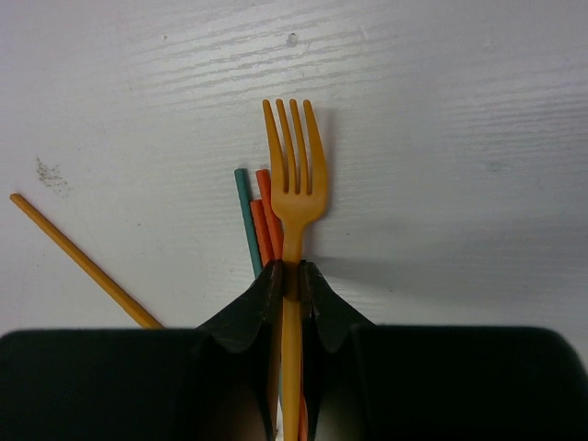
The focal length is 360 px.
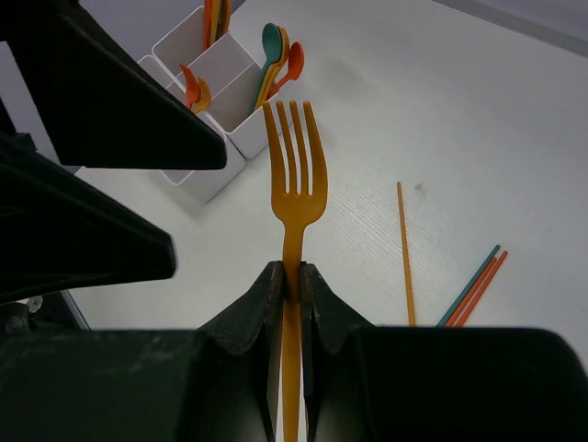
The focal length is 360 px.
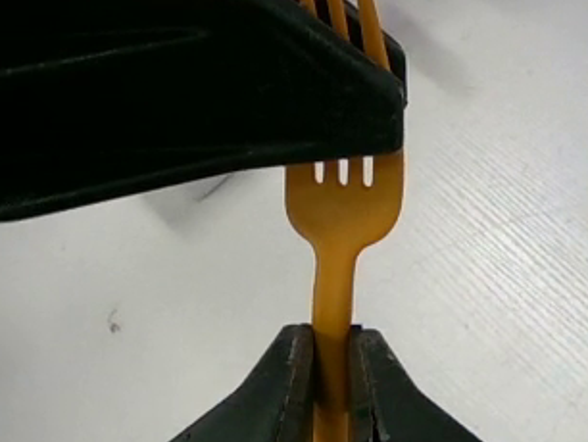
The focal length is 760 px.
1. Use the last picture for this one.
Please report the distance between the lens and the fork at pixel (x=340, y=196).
5.4 inches.
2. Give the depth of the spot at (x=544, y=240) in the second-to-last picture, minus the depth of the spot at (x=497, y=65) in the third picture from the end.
10.5 inches.
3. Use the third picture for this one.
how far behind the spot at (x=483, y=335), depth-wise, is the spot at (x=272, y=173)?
3.9 inches.
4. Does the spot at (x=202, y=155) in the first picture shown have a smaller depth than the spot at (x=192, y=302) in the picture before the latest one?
Yes.
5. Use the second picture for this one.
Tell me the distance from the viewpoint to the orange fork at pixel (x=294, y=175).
5.5 inches.
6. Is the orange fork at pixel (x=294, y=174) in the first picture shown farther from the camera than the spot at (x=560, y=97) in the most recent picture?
No.
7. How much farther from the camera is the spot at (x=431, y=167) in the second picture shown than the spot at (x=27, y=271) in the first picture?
9.5 inches.
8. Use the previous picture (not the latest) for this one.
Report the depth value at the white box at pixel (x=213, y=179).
19.7 inches.
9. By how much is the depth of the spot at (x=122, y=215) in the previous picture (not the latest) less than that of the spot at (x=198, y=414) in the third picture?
15.3 inches.
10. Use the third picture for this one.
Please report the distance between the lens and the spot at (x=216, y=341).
19.5 inches.
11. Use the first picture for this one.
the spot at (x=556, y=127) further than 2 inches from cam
Yes.
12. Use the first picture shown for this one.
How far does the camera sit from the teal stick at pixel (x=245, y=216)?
6.0 inches.
